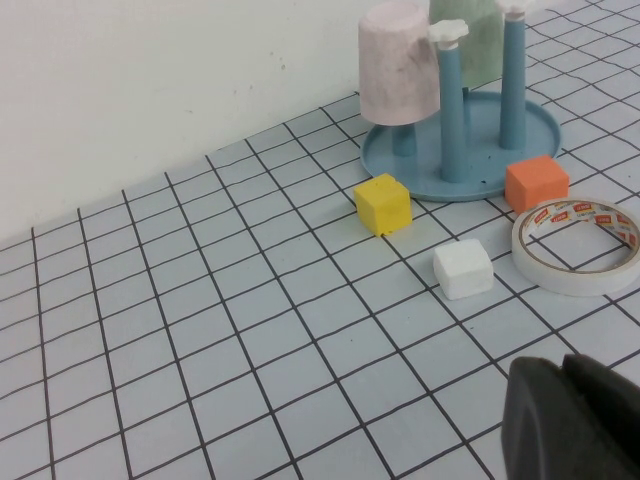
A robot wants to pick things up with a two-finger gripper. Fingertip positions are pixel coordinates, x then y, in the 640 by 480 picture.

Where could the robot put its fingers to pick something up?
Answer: [[425, 288], [499, 267]]

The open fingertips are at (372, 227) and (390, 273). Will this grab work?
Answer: No

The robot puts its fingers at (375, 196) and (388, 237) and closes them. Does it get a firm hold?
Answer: Yes

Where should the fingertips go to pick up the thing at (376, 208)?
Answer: [[355, 227], [412, 203]]

